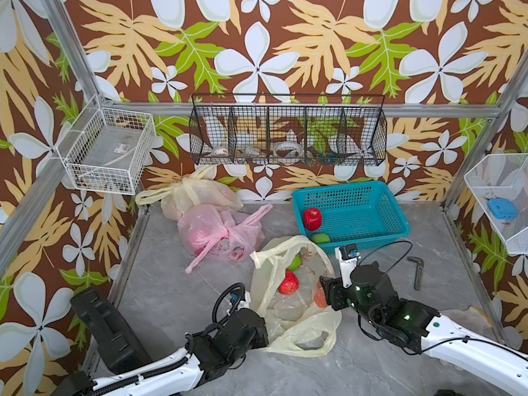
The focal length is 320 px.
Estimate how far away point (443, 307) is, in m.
0.971
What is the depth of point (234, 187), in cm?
120.8
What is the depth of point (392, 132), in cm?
103.1
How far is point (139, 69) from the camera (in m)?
0.875
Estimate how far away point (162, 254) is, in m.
1.091
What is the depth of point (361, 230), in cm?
113.6
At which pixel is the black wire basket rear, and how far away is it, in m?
(233, 128), 0.979 m
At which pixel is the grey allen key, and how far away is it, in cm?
(416, 282), 100.6 cm
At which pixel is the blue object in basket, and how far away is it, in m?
(502, 208), 0.849 m
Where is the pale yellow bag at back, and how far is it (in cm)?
(198, 188), 107.0 cm
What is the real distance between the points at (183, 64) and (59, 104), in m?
0.327
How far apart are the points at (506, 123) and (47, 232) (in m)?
1.290
